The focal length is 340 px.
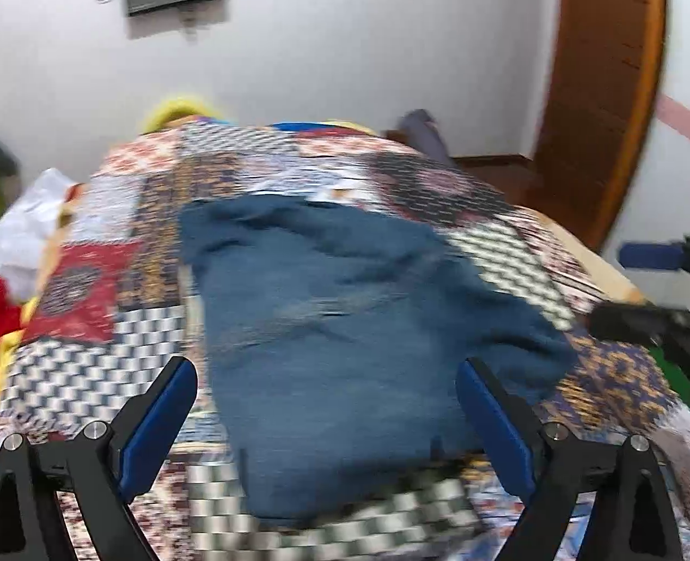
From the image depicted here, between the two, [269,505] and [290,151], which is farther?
[290,151]

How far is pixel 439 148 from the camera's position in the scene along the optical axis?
4.935ft

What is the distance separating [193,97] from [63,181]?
2.518ft

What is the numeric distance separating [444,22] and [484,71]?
1.367ft

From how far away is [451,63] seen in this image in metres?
1.451

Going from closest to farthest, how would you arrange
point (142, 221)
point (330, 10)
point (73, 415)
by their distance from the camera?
1. point (73, 415)
2. point (142, 221)
3. point (330, 10)

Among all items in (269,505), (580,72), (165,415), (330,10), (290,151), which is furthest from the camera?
(580,72)

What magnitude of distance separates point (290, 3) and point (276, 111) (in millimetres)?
516

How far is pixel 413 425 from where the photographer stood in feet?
0.581

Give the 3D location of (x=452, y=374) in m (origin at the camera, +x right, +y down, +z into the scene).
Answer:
(0.070, 0.061, 0.204)

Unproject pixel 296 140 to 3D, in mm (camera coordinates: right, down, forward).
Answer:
(-102, -300, 667)

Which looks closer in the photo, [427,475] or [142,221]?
[427,475]

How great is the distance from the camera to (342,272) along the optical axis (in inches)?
10.43

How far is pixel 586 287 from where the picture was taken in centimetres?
35.9

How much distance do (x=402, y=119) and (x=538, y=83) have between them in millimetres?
1131

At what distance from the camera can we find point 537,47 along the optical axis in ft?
4.928

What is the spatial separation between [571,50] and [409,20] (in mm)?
1097

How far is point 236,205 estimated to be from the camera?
0.951 ft

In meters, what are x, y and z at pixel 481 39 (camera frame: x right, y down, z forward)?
(0.779, -1.318, 1.385)

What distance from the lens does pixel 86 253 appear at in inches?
15.98

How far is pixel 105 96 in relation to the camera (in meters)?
0.977

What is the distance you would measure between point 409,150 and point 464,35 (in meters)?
1.330

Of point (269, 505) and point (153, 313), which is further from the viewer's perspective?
point (153, 313)
